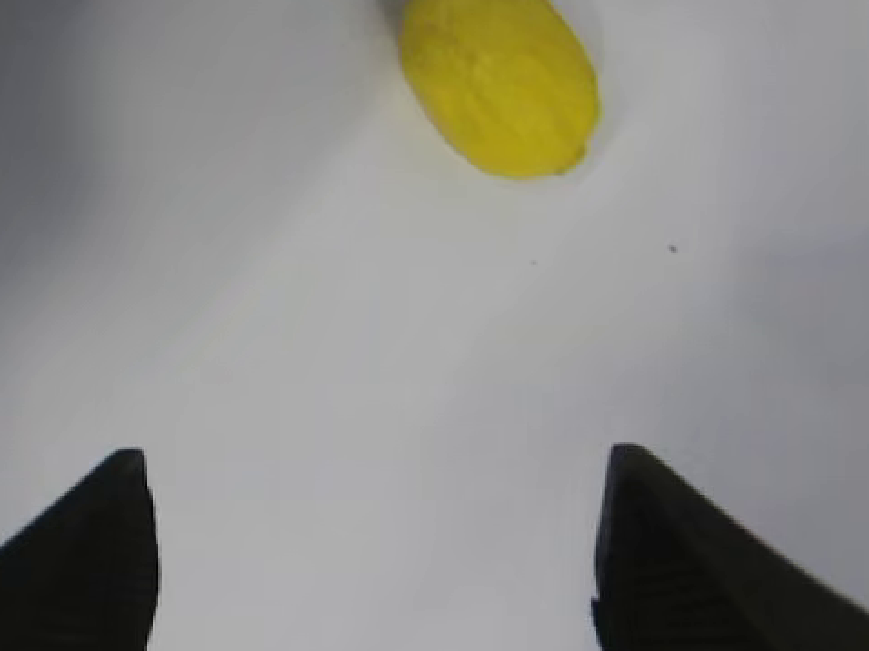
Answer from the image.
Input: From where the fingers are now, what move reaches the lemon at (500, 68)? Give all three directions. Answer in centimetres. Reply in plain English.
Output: The lemon at (500, 68) is 3.6 centimetres to the right, 3.6 centimetres up and 14.4 centimetres forward.
